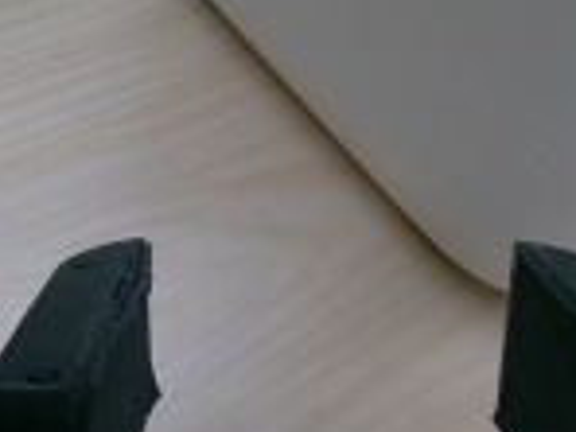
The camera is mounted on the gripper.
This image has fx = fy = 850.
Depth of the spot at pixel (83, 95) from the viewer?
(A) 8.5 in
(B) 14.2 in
A
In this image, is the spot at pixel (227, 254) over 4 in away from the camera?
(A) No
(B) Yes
B
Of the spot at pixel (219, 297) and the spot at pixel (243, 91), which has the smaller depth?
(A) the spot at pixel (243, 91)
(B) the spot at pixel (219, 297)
B
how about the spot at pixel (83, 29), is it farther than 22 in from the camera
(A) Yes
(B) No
B
